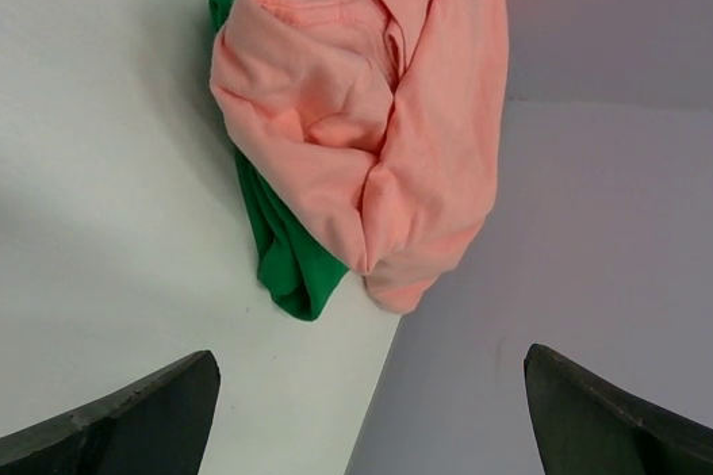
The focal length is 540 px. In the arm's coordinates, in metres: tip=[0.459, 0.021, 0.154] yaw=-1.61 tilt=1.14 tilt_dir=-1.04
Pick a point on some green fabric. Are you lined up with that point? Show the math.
Green fabric: pixel (298, 271)
Going straight down, the gripper lands at: (95, 288)
Offset right in the image: about 0.096 m
Offset up in the image: about -0.018 m (measured parallel to the ground, though from here the point appears above the landing spot)
Image right, in the arm's axes = (cos(yaw), sin(yaw)) = (cos(-1.61), sin(-1.61)) = (-0.039, -0.999)
Image up, in the arm's axes = (-sin(yaw), cos(yaw)) = (0.999, -0.039)
Move = offset right * image right + offset up * image up = 0.096 * (-0.039, -0.999) + (-0.018) * (0.999, -0.039) = (-0.022, -0.095) m
New position = tip + move = (0.459, 0.021) + (-0.022, -0.095) = (0.437, -0.074) m
Distance to move = sqrt((-0.022)^2 + (-0.095)^2) = 0.098 m
Lined up (within 0.02 m)? 0.098 >= 0.02, so no
